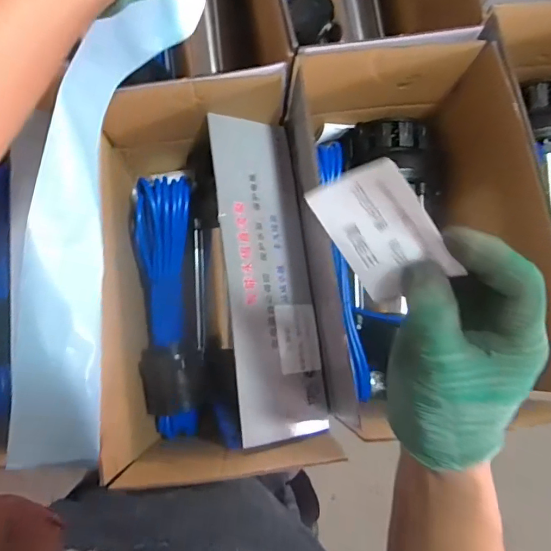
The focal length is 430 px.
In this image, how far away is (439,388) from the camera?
0.245 metres

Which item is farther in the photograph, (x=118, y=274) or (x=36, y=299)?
(x=118, y=274)

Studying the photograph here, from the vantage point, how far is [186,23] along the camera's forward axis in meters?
0.412

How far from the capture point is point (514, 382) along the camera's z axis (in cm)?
24.7

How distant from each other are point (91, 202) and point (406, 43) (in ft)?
1.266

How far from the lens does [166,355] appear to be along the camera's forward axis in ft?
1.725

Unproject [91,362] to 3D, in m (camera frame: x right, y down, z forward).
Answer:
(-0.166, 0.077, 0.386)

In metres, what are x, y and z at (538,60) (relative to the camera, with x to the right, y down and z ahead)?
(0.361, -0.297, 0.600)

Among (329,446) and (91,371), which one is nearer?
(91,371)

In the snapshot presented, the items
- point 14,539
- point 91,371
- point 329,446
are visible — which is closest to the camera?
point 14,539

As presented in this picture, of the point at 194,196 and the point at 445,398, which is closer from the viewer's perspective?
the point at 445,398

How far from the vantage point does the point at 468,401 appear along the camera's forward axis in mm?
244

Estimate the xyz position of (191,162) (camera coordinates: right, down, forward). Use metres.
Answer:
(-0.121, -0.162, 0.611)

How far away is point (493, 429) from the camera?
0.252 m

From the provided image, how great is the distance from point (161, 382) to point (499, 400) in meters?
0.389

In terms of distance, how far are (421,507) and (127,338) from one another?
387mm

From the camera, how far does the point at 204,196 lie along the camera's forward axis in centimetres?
59.4

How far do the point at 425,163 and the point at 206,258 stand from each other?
1.132 ft

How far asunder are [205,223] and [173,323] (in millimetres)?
146

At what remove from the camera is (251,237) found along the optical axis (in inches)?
20.22

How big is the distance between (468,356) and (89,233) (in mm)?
319

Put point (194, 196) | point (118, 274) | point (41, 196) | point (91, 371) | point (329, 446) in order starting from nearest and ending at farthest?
1. point (41, 196)
2. point (91, 371)
3. point (329, 446)
4. point (118, 274)
5. point (194, 196)

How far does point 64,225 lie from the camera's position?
36.1 cm
